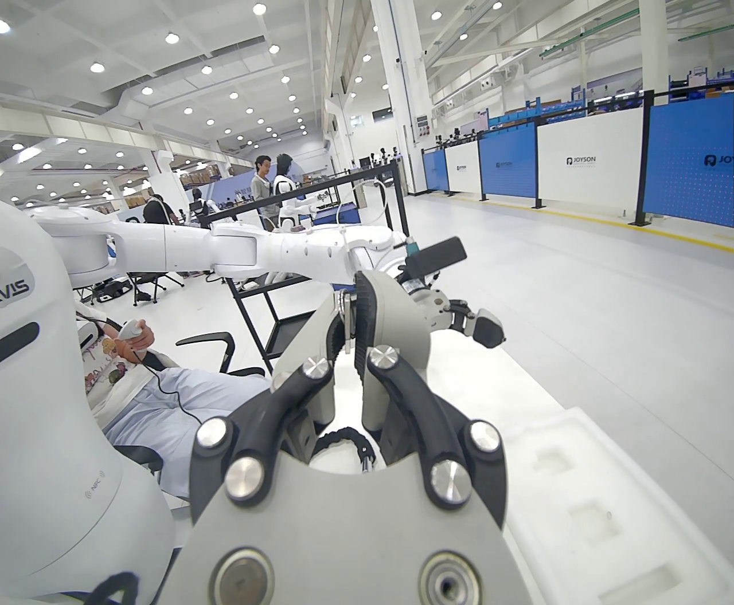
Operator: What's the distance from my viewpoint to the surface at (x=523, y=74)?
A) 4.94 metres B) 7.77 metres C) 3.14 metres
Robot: A)
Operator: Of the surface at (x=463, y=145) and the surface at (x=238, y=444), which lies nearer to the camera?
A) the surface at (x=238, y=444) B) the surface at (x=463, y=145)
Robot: A)
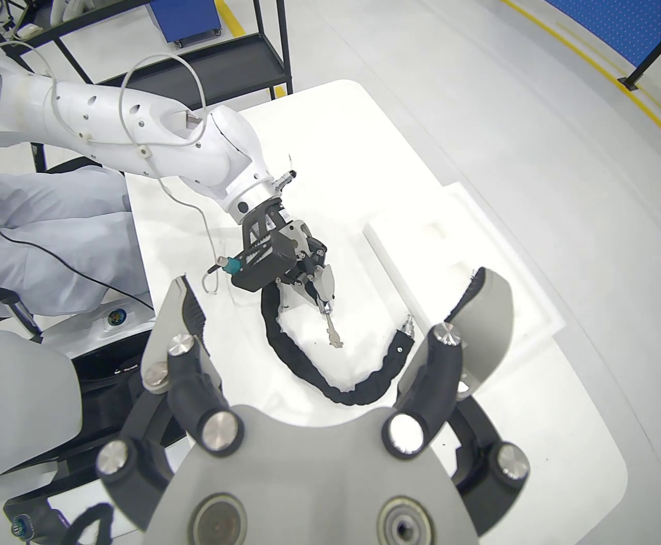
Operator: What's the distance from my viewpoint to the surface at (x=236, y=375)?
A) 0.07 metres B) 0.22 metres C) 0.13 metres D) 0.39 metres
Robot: D)
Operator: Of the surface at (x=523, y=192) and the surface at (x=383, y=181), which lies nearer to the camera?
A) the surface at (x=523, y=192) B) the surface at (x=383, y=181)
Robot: B)
